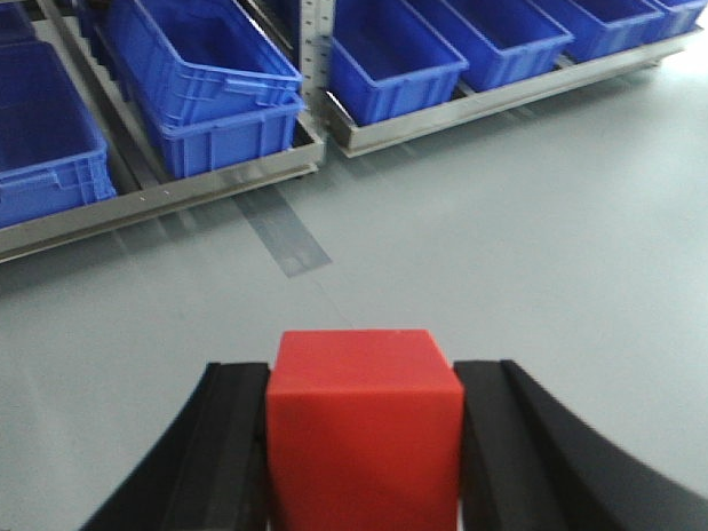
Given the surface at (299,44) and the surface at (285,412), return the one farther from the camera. the surface at (299,44)
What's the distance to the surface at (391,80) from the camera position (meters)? 1.52 m
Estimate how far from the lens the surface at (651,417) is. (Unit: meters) 1.25 m
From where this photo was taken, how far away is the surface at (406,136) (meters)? 1.73 m
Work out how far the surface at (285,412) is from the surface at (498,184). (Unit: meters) 1.83 m
